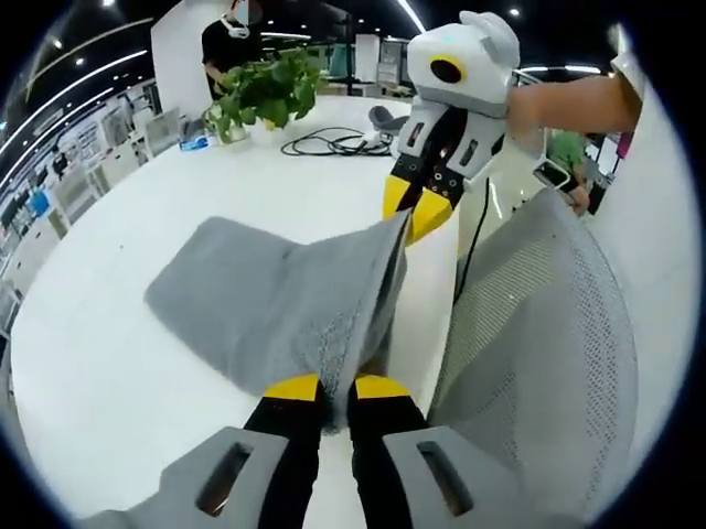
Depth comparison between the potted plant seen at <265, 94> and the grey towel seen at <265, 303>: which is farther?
the potted plant
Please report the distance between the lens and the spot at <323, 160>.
20.5 in
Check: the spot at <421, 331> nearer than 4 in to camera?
nope
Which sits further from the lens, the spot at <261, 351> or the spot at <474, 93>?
the spot at <261, 351>
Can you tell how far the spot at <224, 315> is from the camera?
9.5 in
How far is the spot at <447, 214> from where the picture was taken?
6.3 in
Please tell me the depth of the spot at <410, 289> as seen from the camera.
11.0 in
